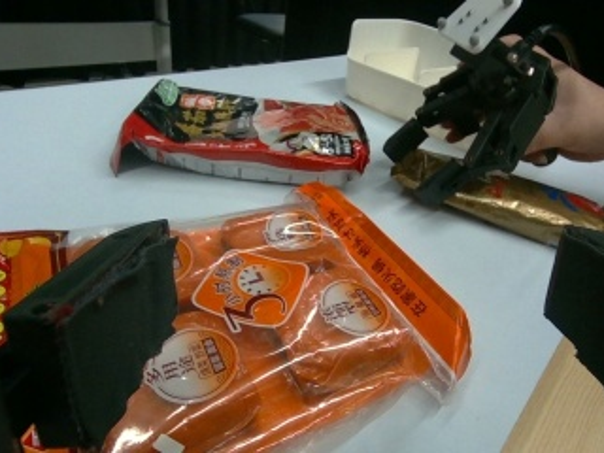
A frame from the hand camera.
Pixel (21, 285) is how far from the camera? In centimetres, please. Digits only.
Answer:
19.7
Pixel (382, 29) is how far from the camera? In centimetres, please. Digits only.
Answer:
53.8
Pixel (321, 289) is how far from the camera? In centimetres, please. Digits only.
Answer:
20.3
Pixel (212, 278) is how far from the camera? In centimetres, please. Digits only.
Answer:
20.5
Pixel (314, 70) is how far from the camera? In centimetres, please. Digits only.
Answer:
62.6
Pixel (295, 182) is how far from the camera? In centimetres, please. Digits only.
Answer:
32.1
